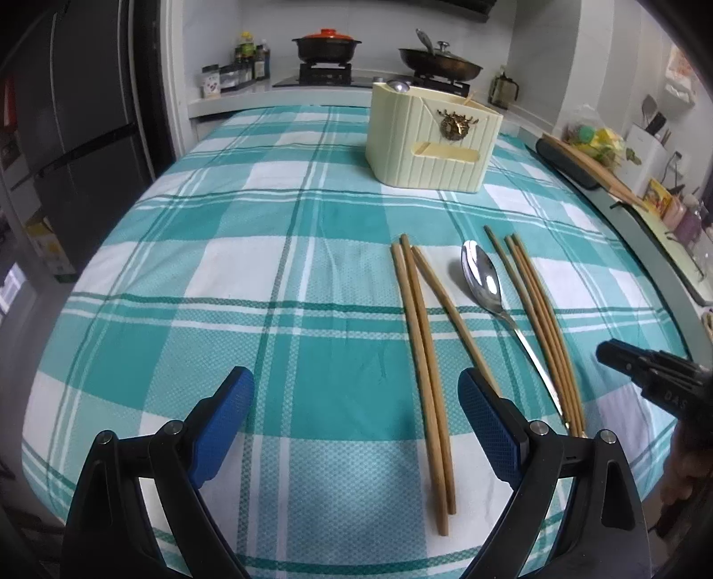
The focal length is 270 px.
depth reading for pixel (266, 501): 10.9 centimeters
nearer the camera, pixel (370, 152) or pixel (432, 444): Pixel (432, 444)
range pixel (266, 501) to pixel (370, 152): 39.9 centimeters
sensor-to-pixel (567, 235) distance: 31.2 centimeters
pixel (294, 239) depth: 24.4 centimeters
nearer to lens (pixel (493, 475) / pixel (329, 170)): Pixel (493, 475)
